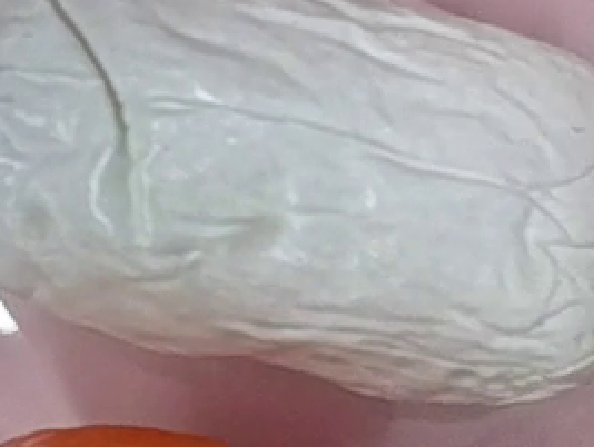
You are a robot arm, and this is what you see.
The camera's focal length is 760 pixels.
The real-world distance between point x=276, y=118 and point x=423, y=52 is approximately 1.8 cm.
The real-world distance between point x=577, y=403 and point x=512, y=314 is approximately 7.2 cm.
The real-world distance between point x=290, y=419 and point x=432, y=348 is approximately 5.8 cm.
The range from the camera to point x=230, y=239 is 8.2 cm.
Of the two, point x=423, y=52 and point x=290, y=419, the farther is point x=290, y=419.
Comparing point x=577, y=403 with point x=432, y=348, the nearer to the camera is point x=432, y=348.
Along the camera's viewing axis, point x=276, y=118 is 7.9 cm out.
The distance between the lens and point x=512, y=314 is 8.6 cm.
